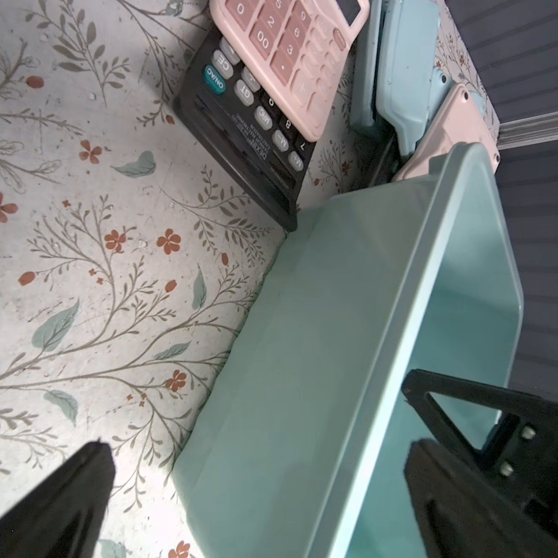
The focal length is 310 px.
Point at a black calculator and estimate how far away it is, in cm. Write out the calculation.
Position in the image: (223, 105)
Edges: (190, 64), (299, 193)
Apparent span = sqrt((299 - 190)^2 + (193 - 64)^2) = 169 px
Physical span: about 11.6 cm
Distance from the camera = focal length * physical span / apparent span = 310 * 11.6 / 169 = 21.3 cm
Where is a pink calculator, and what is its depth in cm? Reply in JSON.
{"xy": [291, 39], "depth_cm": 23.1}
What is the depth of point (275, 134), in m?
0.241
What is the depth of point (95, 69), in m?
0.181
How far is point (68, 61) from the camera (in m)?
0.173
